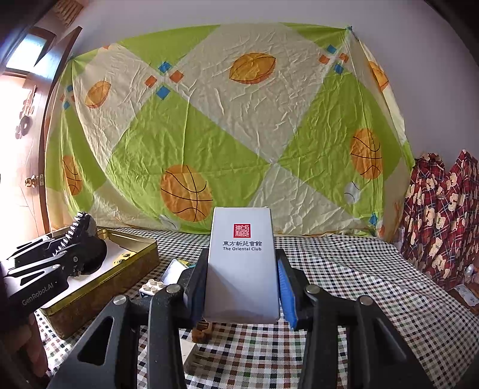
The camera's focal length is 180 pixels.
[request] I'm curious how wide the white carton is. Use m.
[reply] 0.040 metres
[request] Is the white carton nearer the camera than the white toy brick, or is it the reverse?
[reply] the white carton
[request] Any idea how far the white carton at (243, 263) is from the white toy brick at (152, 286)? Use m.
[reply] 0.187 metres
